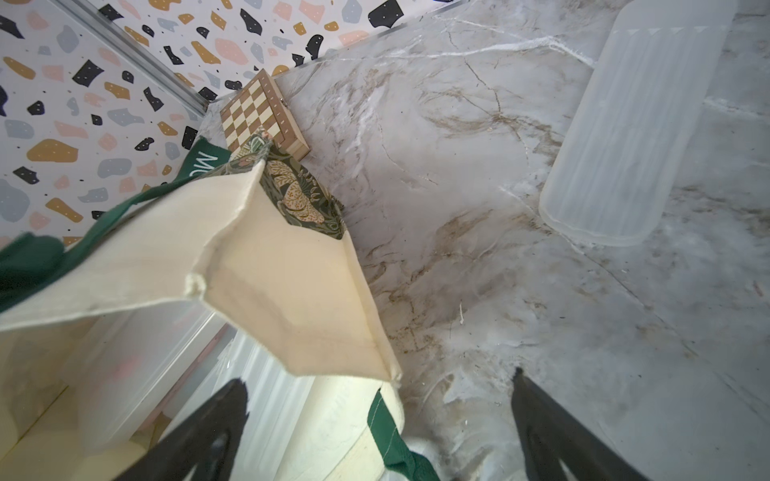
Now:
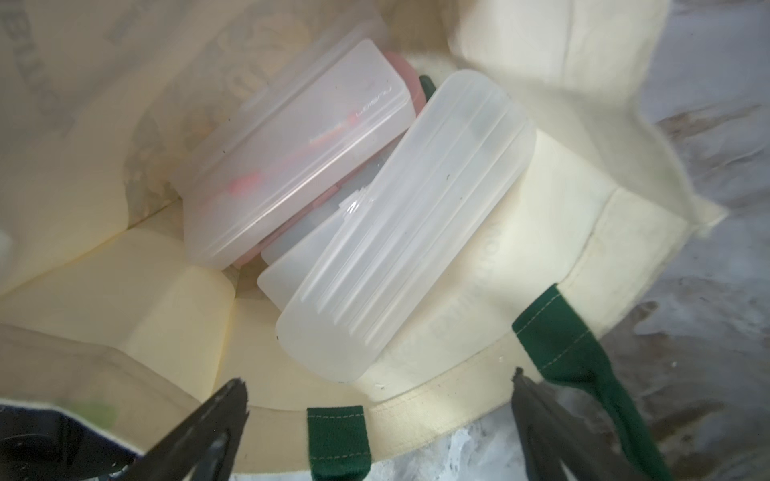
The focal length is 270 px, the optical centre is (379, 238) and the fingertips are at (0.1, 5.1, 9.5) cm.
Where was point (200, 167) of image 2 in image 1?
[85, 360]
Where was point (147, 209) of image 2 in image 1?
[41, 405]
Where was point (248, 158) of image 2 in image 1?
[126, 345]
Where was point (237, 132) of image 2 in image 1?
[113, 324]
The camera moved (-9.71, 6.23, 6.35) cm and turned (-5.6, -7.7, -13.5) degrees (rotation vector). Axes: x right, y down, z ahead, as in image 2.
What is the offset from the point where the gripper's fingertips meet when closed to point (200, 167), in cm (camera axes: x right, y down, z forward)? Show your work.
Same point in image 1: (85, 360)
Lens distortion: small, but non-square pixels can throw off triangulation
Depth ≈ 21.8 cm
Right of the camera ≈ -14.4 cm
Down from the camera ≈ -5.3 cm
From the fingertips = (right, down, depth) − fingertips = (-14.4, -5.3, 21.8) − (0.1, 5.1, 9.5) = (-14.5, -10.4, 12.3) cm
Would the fingertips close on that exact spot? no
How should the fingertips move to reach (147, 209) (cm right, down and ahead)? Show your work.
Same point in image 1: (41, 405)
Lens distortion: small, but non-square pixels can throw off triangulation
Depth ≈ 21.8 cm
Right of the camera = (x − centre x) × depth ÷ focal length = (147 − 379) × 21.8 ÷ 270 = -18.7 cm
Down from the camera = (y − centre y) × depth ÷ focal length = (209 − 238) × 21.8 ÷ 270 = -2.3 cm
From the fingertips = (right, down, depth) − fingertips = (-18.7, -2.3, 21.8) − (0.1, 5.1, 9.5) = (-18.8, -7.4, 12.3) cm
Would the fingertips close on that exact spot? no
